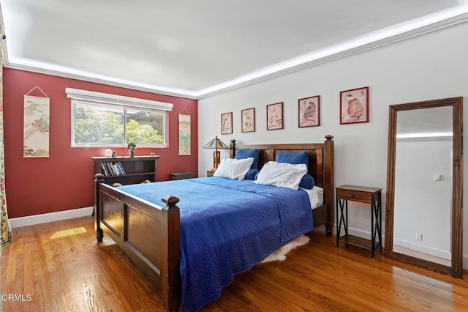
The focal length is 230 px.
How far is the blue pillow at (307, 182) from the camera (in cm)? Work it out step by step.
Edges: (299, 184), (314, 184)
Real size ≈ 20.4 cm
Size in pixels = 314 - 299 = 15 px
Distance = focal length × real size / size in pixels = 230 × 20.4 / 15 = 312.8 cm
